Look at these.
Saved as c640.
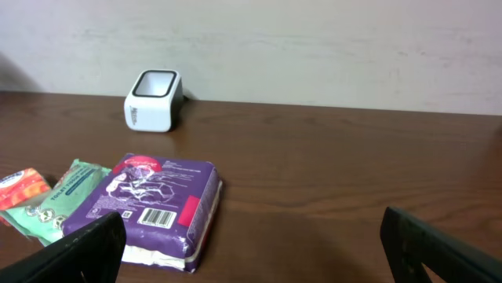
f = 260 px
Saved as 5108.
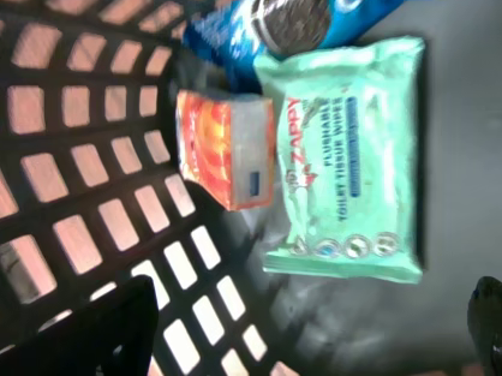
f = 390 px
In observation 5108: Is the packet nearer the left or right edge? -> right
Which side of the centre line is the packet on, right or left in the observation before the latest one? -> left
